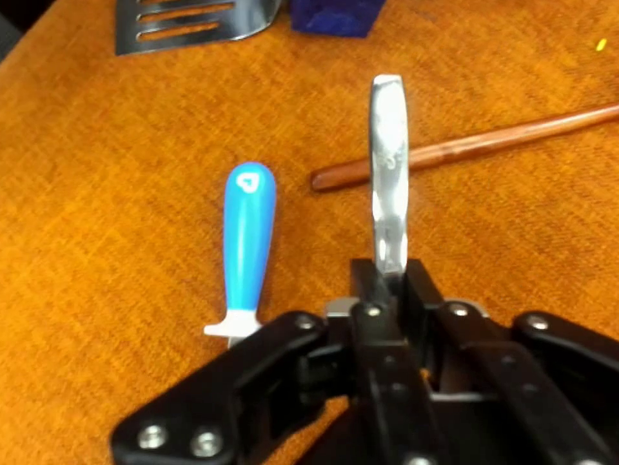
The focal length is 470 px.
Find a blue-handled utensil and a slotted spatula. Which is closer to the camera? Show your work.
Blue-handled utensil: at (248, 239), depth ≈ 21.2 cm
Slotted spatula: at (195, 23), depth ≈ 25.5 cm
Comparison: 21.2 < 25.5
Closer: blue-handled utensil
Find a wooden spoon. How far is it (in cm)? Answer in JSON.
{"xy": [499, 139], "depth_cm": 21.9}
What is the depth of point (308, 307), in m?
0.220
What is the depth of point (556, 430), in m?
0.077
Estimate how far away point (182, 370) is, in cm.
22.0
